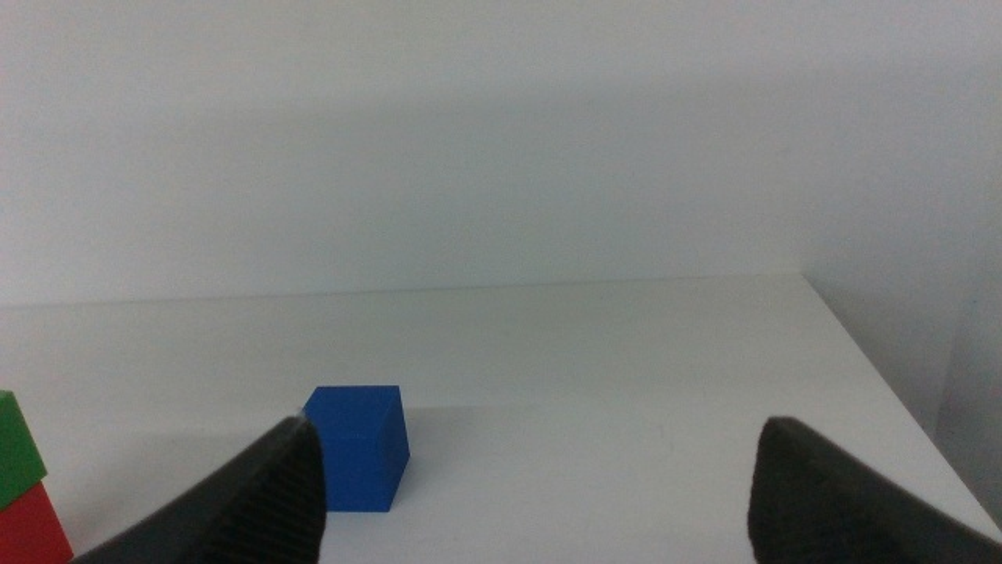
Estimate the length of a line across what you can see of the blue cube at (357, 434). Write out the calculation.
Real size ≈ 7.1 cm
Opposite edges: (349, 386), (370, 511)
Apparent size = √((370 − 349)² + (511 − 386)²) = 127 px
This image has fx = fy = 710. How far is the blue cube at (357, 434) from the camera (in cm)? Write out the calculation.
Distance = focal length × real size ÷ apparent size = 710 × 7.1 ÷ 127 = 39.7 cm
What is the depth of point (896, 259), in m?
0.621
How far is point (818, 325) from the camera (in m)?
0.551
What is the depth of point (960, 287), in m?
0.626
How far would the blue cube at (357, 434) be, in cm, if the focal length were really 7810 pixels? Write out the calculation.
Distance = focal length × real size ÷ apparent size = 7810 × 7.1 ÷ 127 = 436.6 cm
